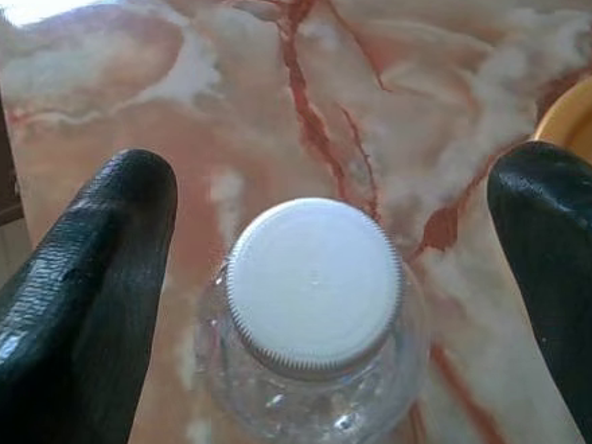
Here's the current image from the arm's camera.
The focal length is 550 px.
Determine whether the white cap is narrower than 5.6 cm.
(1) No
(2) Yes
2
